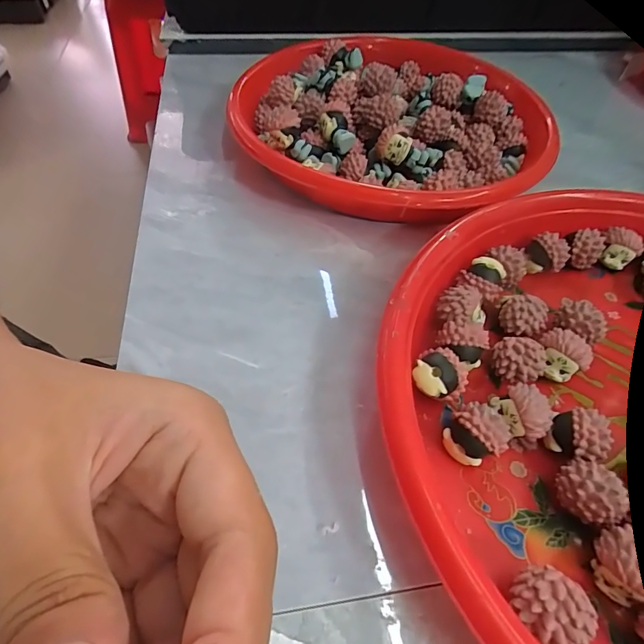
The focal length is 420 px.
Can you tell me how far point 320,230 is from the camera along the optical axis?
0.750 feet

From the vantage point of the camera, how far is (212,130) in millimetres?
285

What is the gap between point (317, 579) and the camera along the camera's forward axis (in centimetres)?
12.9

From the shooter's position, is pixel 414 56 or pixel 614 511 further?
pixel 414 56

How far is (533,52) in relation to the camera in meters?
0.41

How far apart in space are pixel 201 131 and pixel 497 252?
212mm

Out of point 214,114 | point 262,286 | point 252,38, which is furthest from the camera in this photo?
point 252,38

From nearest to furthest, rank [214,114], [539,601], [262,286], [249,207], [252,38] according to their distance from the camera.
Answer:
[539,601], [262,286], [249,207], [214,114], [252,38]

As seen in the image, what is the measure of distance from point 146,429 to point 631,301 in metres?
0.22

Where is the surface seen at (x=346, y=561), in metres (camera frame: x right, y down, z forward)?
(0.008, 0.076, 0.133)

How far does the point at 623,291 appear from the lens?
210 millimetres

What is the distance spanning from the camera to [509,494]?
0.14 metres

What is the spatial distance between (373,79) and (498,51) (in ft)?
0.79

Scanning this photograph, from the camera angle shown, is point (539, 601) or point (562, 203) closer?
point (539, 601)

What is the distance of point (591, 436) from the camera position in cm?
14.4

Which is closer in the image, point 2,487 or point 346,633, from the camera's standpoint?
point 2,487

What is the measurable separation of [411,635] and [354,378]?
8.7 centimetres

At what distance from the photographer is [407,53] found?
321mm

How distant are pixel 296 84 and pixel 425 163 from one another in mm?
94

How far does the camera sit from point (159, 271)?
204mm

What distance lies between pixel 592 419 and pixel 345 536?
9.4 cm

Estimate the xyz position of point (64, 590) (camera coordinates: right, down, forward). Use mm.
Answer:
(-46, 48, 76)

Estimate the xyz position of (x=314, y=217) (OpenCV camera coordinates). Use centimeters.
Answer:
(-0.4, -5.9, 23.5)
